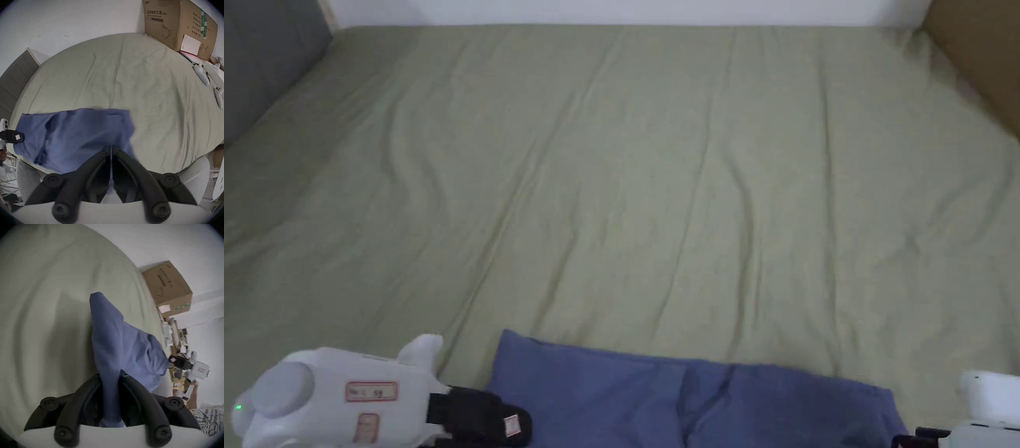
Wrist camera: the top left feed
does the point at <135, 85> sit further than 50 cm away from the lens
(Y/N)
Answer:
N
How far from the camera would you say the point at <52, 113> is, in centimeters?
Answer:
~25.4 cm
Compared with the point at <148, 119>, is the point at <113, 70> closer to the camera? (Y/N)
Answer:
N
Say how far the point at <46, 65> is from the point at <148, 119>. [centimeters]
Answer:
~105.2 cm
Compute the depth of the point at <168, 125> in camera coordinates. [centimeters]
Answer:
~17.5 cm
